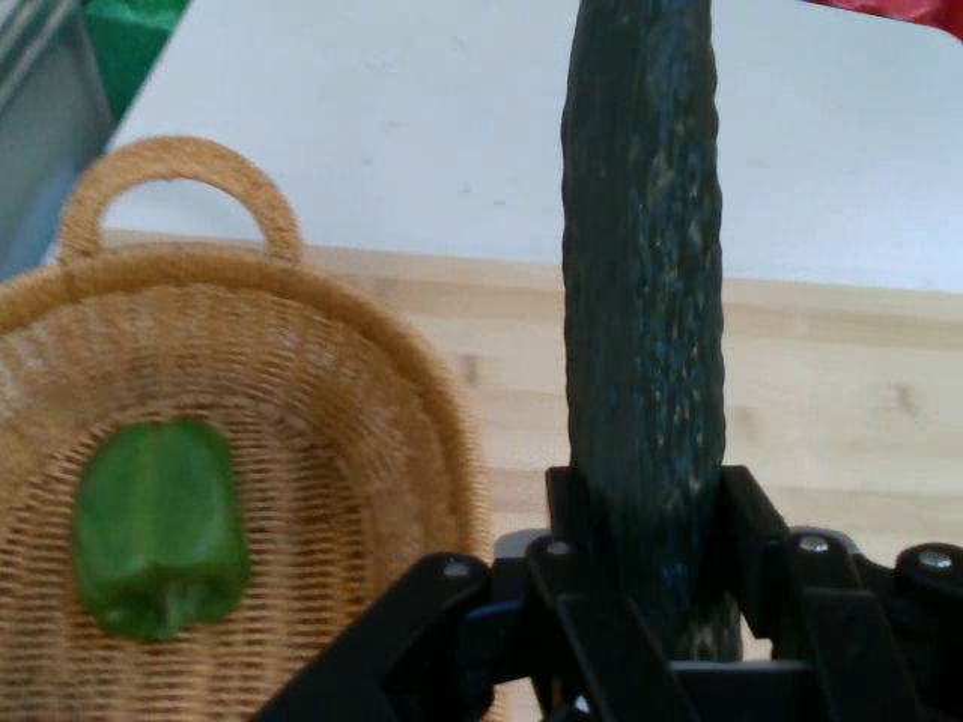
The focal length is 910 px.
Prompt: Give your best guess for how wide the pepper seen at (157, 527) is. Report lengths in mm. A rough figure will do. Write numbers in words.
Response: sixty-seven millimetres

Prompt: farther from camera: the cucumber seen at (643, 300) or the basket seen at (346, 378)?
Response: the basket

